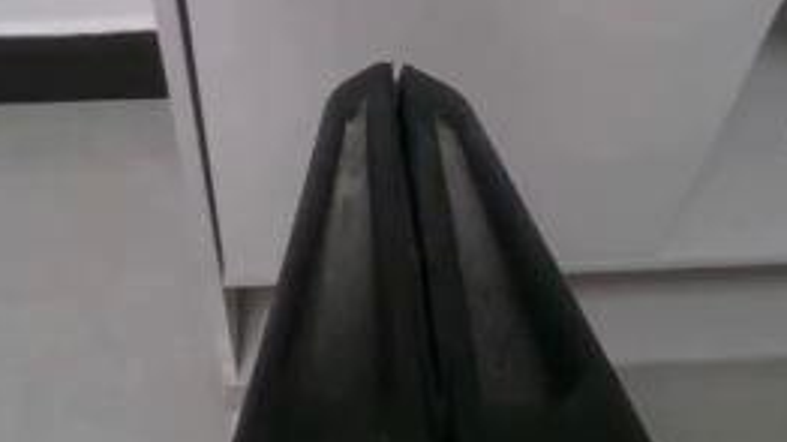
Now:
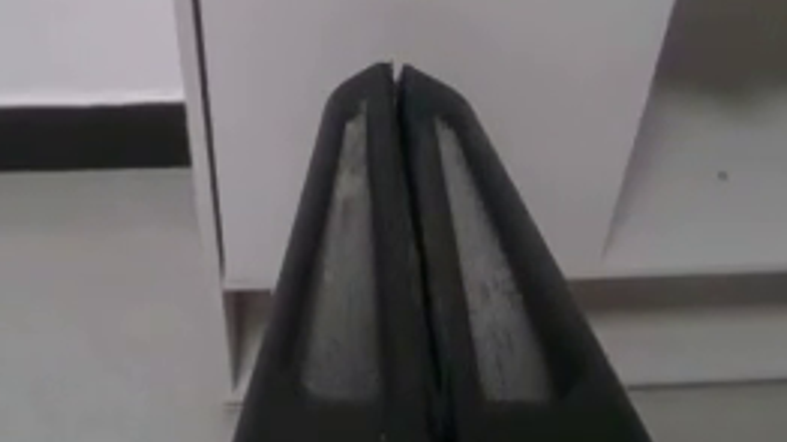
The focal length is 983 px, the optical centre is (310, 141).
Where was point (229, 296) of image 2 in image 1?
[228, 290]
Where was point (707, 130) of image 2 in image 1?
[785, 86]
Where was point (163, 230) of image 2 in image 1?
[156, 177]
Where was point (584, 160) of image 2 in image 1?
[653, 156]
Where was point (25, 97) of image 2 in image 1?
out of view
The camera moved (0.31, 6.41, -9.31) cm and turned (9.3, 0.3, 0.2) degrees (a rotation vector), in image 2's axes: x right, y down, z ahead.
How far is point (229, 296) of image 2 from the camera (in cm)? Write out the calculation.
In image 1: (228, 290)
Lens distortion: small
With the camera's turn undone = (228, 290) rotated by (-9.3, -0.3, -0.2) degrees = (220, 459)
Parallax in y = 459 − 296 = 163 px
Pixels from centre = 459 − 141 = 318 px
Depth = (focal length × move down − pixels from centre × move ahead) ÷ parallax = (983 × 6.41 − 318 × (-9.31)) ÷ 163 = (6301.03 − (-2960.58)) ÷ 163 = 9261.61 ÷ 163 = 56.8 cm
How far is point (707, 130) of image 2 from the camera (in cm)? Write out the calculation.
In image 1: (785, 86)
Lens distortion: small
With the camera's turn undone = (785, 86) rotated by (-9.3, -0.3, -0.2) degrees = (781, 244)
Parallax in y = 244 − 130 = 114 px
Pixels from centre = 244 − 141 = 103 px
Depth = (focal length × move down − pixels from centre × move ahead) ÷ parallax = (983 × 6.41 − 103 × (-9.31)) ÷ 114 = (6301.03 − (-958.93)) ÷ 114 = 7259.96 ÷ 114 = 63.7 cm
